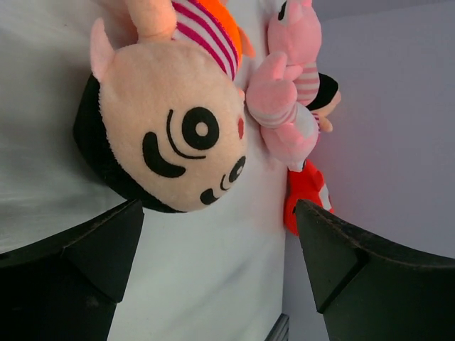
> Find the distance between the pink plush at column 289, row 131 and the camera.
Its depth is about 41.3 cm.
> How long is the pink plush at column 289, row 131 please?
Roughly 17.0 cm.
